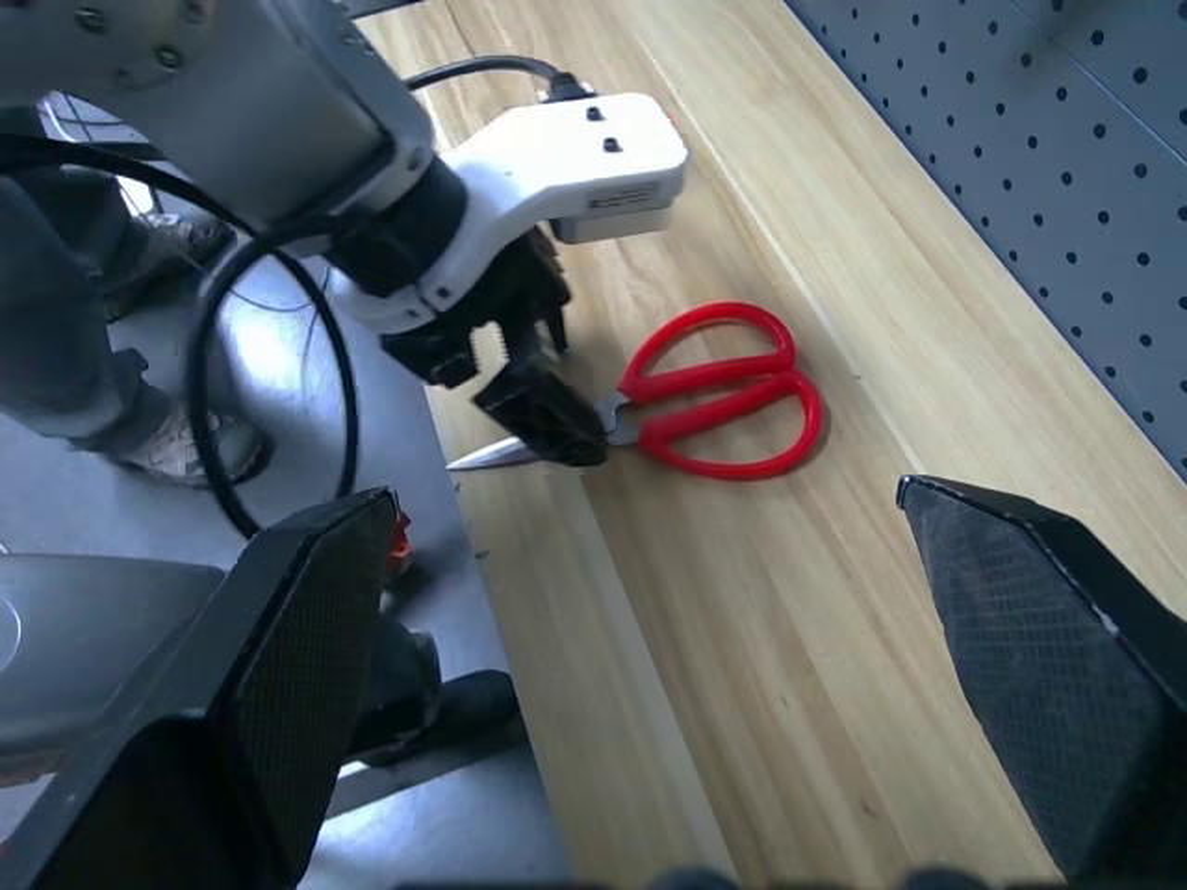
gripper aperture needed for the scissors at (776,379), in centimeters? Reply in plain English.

The true width of the scissors at (776,379) is 8.7 centimeters.

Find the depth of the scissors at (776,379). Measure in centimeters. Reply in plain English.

The scissors at (776,379) lies at roughly 32.5 centimeters from the camera.

